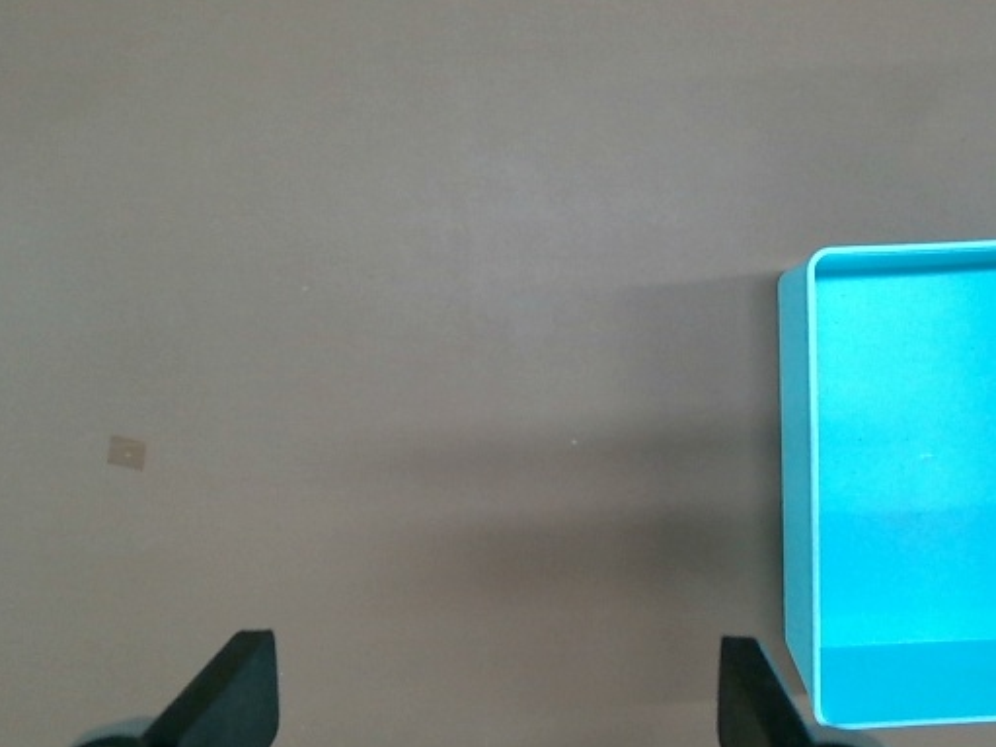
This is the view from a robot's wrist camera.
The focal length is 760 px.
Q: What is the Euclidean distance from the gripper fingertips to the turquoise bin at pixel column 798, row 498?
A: About 42.1 centimetres from the turquoise bin at pixel column 798, row 498.
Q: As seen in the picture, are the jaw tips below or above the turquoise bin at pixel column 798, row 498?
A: In the picture, the jaw tips are below the turquoise bin at pixel column 798, row 498.
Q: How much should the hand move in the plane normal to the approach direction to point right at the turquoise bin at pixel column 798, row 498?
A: The in-plane displacement from the gripper axis to the turquoise bin at pixel column 798, row 498 amounts to 18.9 centimetres to the right and 6.7 centimetres down.
